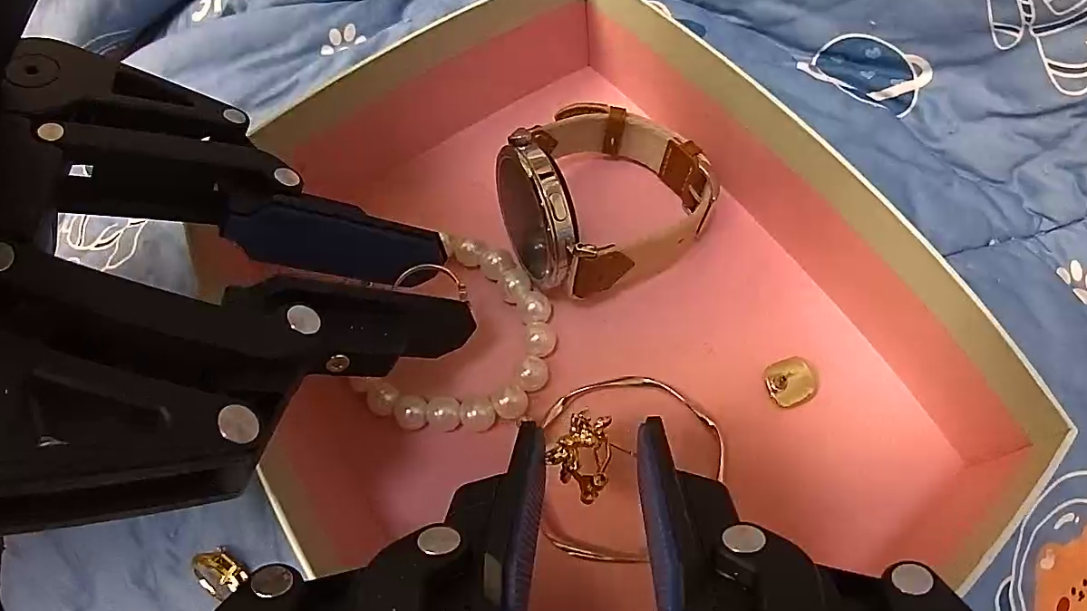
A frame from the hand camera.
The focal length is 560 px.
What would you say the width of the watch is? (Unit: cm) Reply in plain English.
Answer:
To fit around the watch, the fingers should spread 6.2cm.
